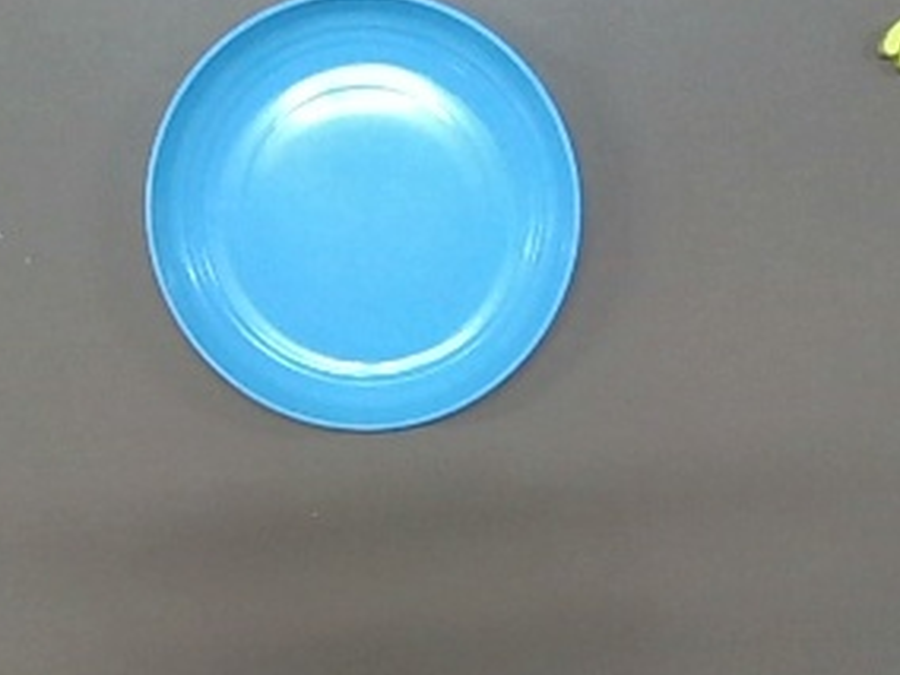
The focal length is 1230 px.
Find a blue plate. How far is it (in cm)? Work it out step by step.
Position in the image: (359, 182)
Edges: (147, 209), (578, 209)
Span in pixels = 578 - 147 = 431 px
Physical span ≈ 19.6 cm
Depth = focal length * physical span / span in pixels = 1230 * 19.6 / 431 = 55.9 cm
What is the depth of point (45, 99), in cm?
56.6
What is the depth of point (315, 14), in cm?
54.4
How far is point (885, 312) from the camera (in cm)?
59.1
